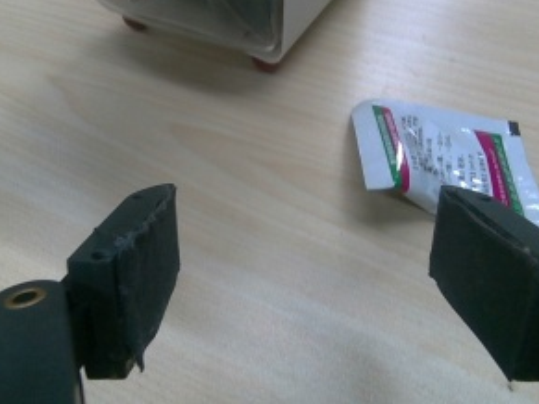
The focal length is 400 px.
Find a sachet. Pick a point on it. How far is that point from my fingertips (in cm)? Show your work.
Where the fingertips would meet: at (299, 204), depth ≈ 11.2 cm
Sachet: at (445, 158), depth ≈ 17.2 cm
Ahead = object depth - fingertip depth = 17.2 - 11.2 = 6.0 cm
Right of the fingertips ≈ 6.7 cm
Down from the fingertips ≈ -1.6 cm
Distance = sqrt(ahead^2 + right^2 + down^2) = sqrt(6.0^2 + 6.7^2 + (-1.6)^2) = 9.1 cm
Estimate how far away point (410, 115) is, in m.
0.183
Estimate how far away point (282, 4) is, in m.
0.177
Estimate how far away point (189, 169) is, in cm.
18.2
